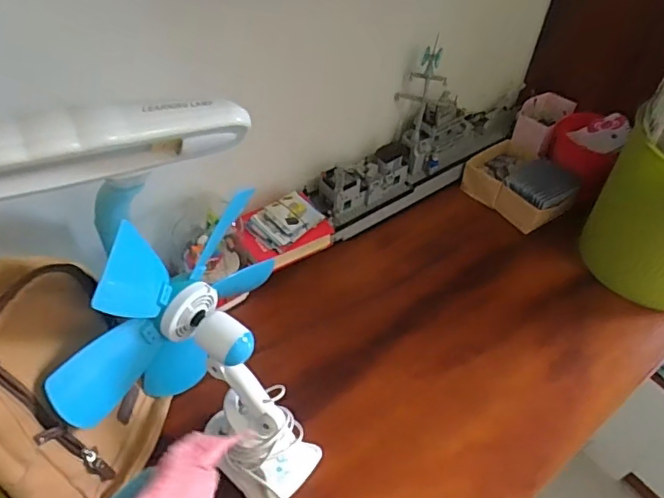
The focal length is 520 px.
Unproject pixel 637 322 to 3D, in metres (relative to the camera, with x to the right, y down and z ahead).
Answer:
(0.490, 0.119, 0.832)

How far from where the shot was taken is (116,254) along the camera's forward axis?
1.455 ft

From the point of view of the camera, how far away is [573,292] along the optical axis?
834mm

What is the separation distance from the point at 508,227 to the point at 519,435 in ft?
1.33

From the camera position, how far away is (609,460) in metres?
1.41

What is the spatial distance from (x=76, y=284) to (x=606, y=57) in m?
0.96

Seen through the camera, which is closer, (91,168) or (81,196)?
(91,168)

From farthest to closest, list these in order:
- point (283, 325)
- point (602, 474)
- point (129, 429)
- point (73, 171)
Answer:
point (602, 474)
point (283, 325)
point (129, 429)
point (73, 171)

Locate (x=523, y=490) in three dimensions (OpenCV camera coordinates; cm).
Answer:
(23.6, 29.7, 63.9)

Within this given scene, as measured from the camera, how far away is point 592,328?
0.80 m

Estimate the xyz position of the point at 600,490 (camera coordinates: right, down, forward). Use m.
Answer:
(0.758, 0.682, 1.461)

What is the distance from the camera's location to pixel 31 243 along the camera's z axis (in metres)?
0.62

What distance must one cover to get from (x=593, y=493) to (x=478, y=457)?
1121mm

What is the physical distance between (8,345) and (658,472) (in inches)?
56.98

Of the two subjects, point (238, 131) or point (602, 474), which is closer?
point (238, 131)

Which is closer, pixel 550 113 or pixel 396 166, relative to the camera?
pixel 396 166

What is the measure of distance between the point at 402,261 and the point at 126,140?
0.57 meters

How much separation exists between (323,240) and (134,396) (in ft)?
1.17

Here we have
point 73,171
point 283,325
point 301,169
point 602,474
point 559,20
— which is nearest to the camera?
point 73,171

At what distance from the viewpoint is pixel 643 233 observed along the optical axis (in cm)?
81.6

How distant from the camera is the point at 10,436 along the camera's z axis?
45.6cm

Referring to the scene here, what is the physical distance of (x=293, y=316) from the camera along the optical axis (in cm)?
82.9

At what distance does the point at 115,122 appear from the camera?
0.39 m
